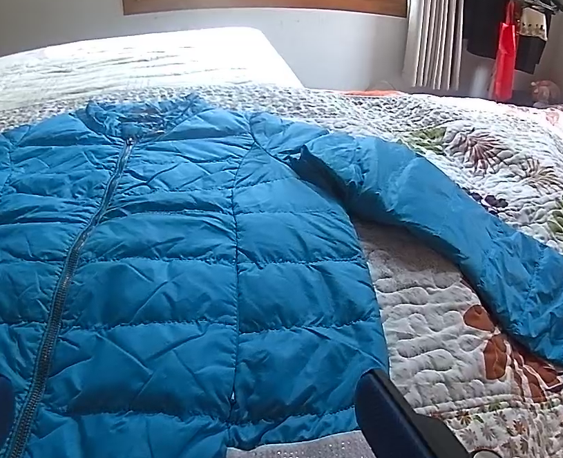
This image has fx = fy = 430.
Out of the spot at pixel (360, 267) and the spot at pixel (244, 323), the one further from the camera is the spot at pixel (360, 267).
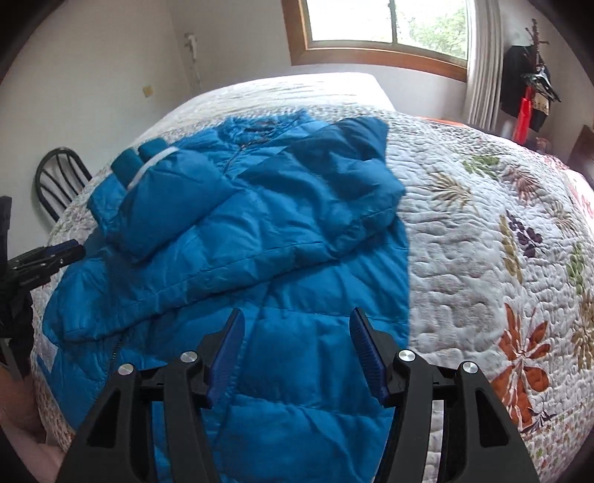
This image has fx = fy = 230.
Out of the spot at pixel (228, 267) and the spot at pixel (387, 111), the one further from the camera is the spot at pixel (387, 111).
